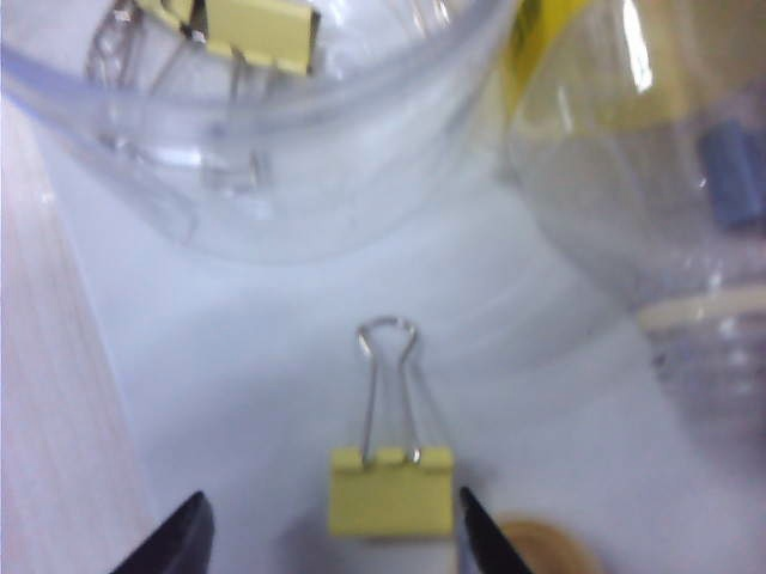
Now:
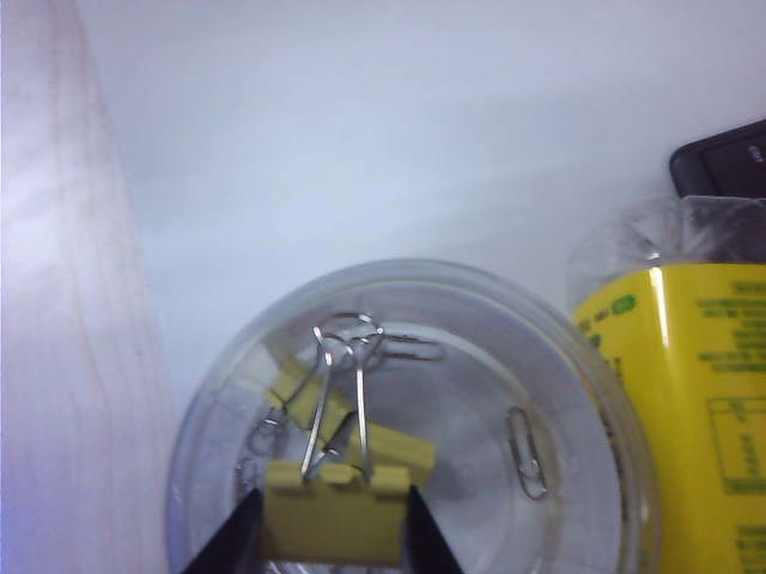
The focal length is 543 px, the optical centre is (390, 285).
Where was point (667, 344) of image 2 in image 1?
out of view
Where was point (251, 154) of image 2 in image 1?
out of view
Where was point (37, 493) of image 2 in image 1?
out of view
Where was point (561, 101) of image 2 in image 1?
out of view
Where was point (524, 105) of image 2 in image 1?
out of view
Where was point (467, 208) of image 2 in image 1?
out of view
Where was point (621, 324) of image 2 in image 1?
out of view
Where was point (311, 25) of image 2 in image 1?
out of view
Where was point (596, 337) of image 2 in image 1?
out of view
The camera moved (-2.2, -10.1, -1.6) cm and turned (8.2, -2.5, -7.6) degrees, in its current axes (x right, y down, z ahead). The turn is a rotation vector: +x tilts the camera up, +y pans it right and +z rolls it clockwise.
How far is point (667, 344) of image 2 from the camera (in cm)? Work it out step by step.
Match in image 1: out of view, so can't triangulate
Depth ≈ 13.6 cm
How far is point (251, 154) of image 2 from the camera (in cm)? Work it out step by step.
Match in image 1: out of view, so can't triangulate
Depth ≈ 20.9 cm
